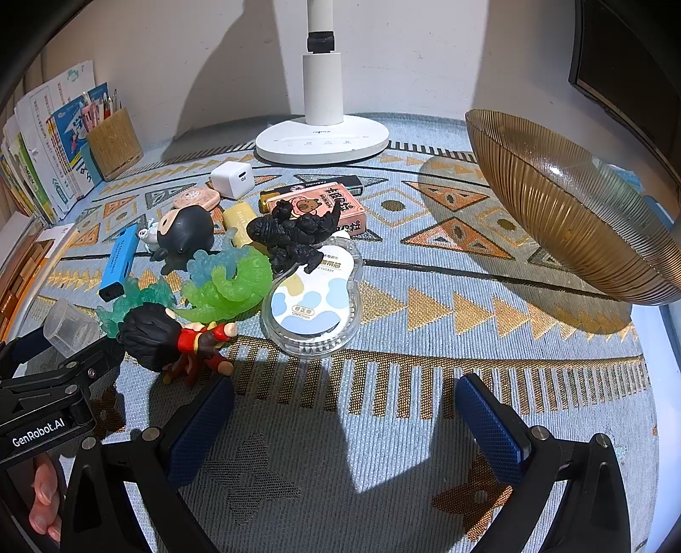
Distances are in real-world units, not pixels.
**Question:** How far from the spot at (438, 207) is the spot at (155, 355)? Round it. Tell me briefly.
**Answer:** Around 22 centimeters, point to point.

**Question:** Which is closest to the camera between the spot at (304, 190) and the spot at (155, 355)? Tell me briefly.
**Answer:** The spot at (155, 355) is closer.

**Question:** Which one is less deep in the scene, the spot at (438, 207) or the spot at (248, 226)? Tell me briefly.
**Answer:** The spot at (248, 226) sits closer.

